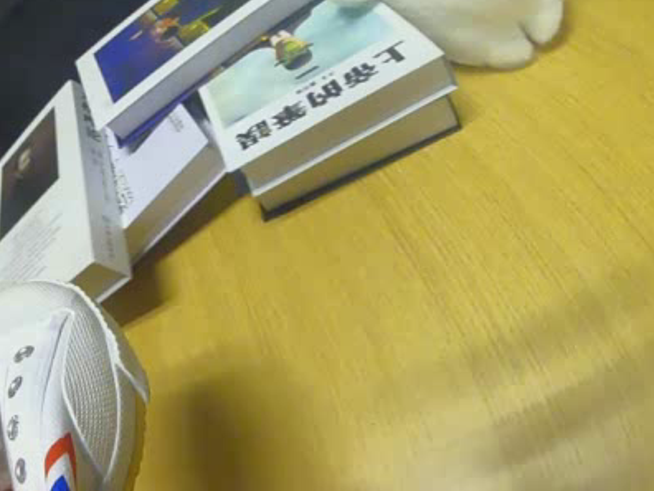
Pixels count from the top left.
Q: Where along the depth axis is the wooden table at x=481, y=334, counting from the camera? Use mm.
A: About 306 mm
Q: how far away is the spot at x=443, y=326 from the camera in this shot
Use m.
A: About 0.318 m
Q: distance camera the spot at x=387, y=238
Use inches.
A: About 14.4 in
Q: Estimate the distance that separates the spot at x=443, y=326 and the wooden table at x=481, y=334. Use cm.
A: About 2.5 cm
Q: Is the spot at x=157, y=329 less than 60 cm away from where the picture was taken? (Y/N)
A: Y
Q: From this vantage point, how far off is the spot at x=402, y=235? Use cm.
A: About 36.2 cm
